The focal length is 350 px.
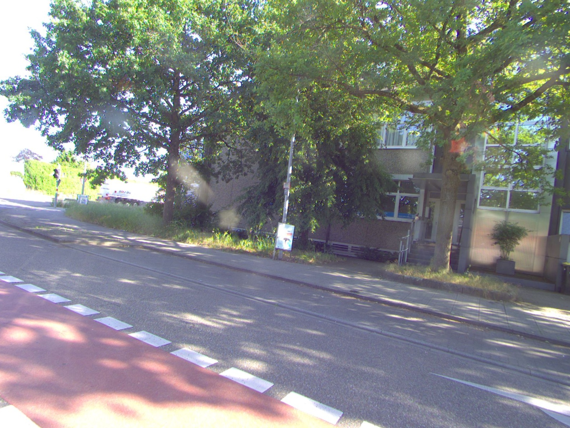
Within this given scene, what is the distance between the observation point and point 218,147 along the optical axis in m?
23.0

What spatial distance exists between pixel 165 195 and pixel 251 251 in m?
8.98

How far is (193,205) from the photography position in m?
17.8

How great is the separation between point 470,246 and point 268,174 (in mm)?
10245

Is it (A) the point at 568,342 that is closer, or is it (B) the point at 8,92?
(A) the point at 568,342

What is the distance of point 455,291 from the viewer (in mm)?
9527

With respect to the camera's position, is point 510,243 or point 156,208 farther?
point 156,208

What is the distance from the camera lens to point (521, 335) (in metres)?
6.61

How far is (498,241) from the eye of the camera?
1653 cm

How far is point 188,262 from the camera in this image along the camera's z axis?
33.2 feet

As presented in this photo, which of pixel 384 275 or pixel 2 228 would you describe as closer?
pixel 384 275

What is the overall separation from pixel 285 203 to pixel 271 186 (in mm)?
2991

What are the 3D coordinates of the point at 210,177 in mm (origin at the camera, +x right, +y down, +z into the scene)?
(-5445, -2566, 25491)

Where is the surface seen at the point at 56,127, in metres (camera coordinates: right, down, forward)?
(-9.94, -3.61, 15.00)

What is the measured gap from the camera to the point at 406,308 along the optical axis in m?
7.60

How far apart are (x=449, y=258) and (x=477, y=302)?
6.63 ft

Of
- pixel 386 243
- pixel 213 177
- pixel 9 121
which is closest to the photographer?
pixel 9 121

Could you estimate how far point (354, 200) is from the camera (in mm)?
15156

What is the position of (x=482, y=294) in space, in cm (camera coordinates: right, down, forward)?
(509, 201, 927)

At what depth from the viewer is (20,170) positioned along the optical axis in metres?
63.8

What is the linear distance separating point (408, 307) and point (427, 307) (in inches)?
19.3

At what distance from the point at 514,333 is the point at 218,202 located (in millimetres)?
20667

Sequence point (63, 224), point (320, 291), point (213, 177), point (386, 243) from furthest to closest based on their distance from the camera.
point (213, 177) → point (386, 243) → point (63, 224) → point (320, 291)
